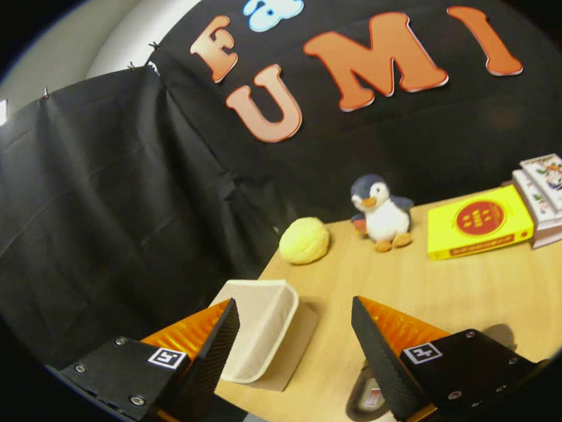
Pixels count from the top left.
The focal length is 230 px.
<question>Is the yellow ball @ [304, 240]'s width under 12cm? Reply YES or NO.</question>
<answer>NO</answer>
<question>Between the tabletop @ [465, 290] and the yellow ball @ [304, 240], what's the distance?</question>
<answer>Looks like 48cm.</answer>
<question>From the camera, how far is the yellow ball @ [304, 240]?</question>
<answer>The depth is 68cm.</answer>
